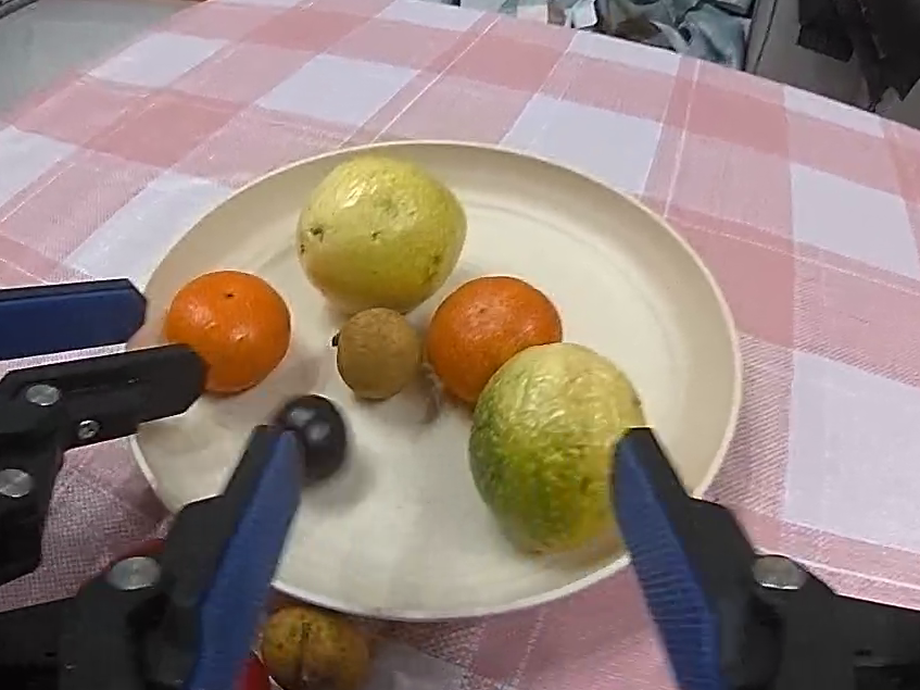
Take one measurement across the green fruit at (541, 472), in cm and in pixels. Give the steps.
Physical size ≈ 5.3 cm
Endpoints: (520, 545), (580, 346)
Size in the image = √((580 − 520)² + (545 − 346)²) = 208 px
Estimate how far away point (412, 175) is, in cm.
21.5
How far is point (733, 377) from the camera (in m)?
0.19
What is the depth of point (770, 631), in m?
0.07
